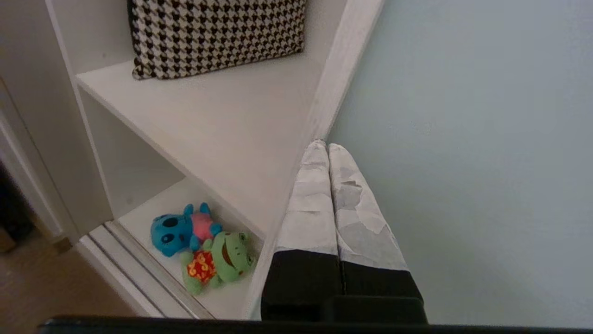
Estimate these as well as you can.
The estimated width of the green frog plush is 121 mm.
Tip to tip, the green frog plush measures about 177 mm.
